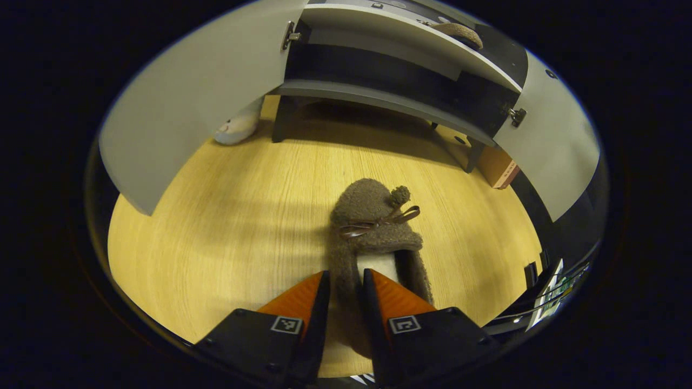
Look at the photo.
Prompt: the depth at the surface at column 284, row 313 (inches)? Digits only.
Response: 3

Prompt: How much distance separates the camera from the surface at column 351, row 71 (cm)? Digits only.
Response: 36

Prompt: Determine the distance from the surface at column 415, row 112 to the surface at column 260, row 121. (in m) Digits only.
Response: 0.35

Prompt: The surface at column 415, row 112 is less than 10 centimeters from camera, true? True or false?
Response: False.

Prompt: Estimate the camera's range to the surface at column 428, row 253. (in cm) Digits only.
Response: 21

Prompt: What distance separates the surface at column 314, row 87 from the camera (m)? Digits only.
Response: 0.22

